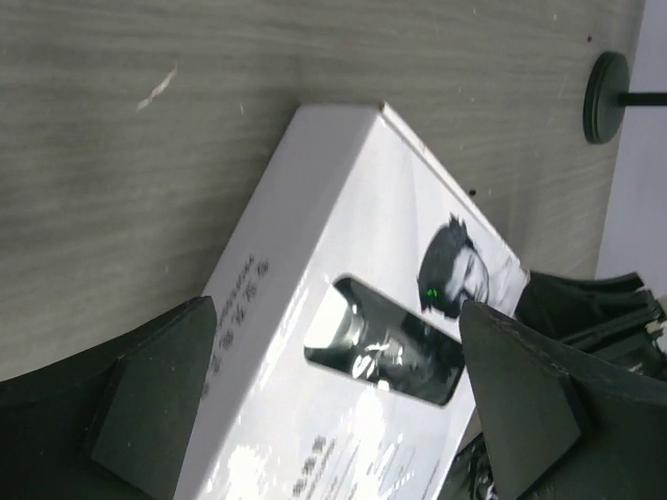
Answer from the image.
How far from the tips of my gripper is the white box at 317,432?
Roughly 10.0 cm.

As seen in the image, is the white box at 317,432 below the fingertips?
Yes.

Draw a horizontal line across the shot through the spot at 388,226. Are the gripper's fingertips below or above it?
Below.

